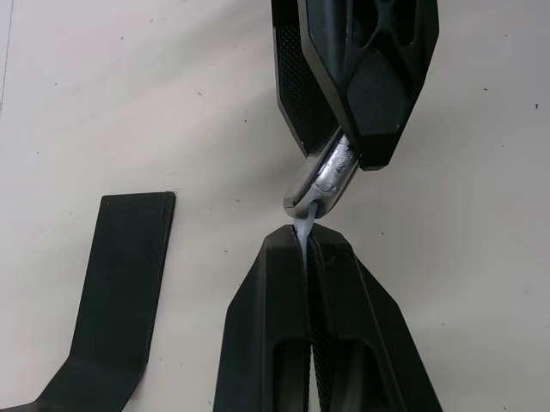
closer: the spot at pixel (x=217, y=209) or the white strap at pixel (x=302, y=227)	The white strap at pixel (x=302, y=227).
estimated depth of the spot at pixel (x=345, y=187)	8.3 cm.
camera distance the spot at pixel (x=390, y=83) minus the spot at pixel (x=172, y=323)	-11.1 cm.
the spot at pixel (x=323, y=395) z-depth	6.9 cm.
